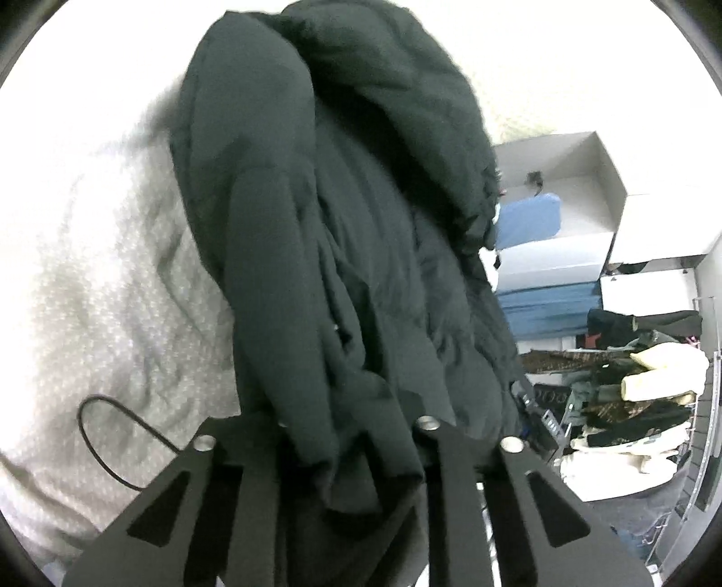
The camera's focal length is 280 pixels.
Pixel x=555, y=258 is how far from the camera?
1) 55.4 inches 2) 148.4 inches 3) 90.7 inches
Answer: 1
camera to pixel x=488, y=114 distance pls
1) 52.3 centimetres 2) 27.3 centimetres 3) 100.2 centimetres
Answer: 3
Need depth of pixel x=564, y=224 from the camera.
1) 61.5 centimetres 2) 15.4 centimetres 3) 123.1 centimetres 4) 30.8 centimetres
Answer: 3
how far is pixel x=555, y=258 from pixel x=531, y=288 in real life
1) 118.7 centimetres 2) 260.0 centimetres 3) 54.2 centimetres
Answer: 3
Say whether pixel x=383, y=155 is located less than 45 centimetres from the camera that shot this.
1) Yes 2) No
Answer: 1
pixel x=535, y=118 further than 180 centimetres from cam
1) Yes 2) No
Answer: 2
